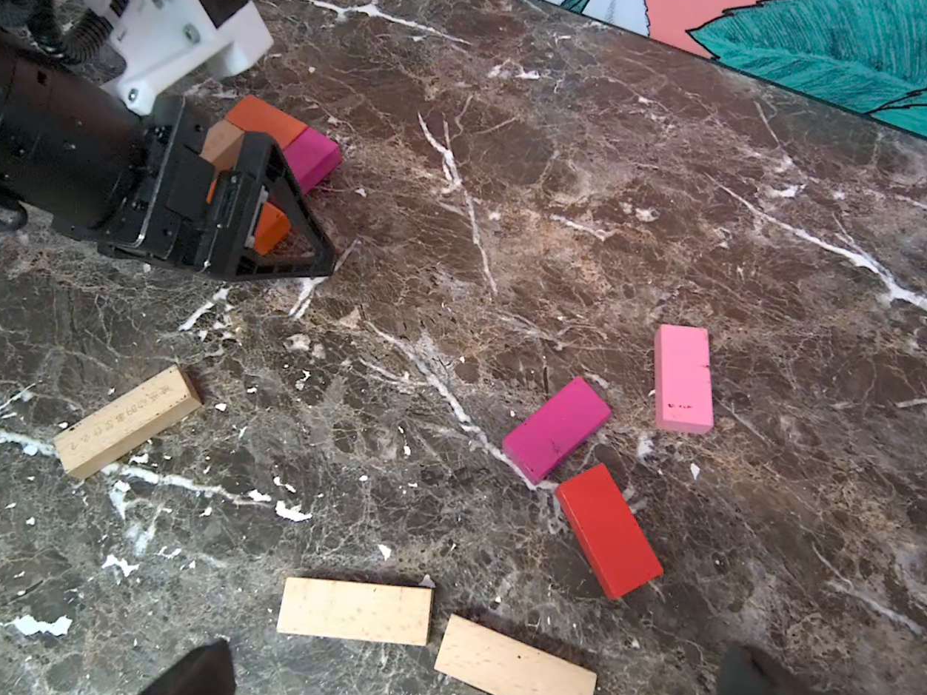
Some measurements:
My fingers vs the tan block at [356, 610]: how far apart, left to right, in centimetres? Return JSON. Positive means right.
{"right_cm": -5.9}
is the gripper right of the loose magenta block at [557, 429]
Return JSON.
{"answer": false}
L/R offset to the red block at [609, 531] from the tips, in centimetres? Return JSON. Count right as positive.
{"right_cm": 7.2}
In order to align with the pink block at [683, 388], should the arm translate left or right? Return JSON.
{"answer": "right"}
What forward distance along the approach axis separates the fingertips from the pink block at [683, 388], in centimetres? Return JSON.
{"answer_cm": 20.1}
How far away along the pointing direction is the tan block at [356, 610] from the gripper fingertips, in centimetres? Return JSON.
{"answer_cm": 11.4}
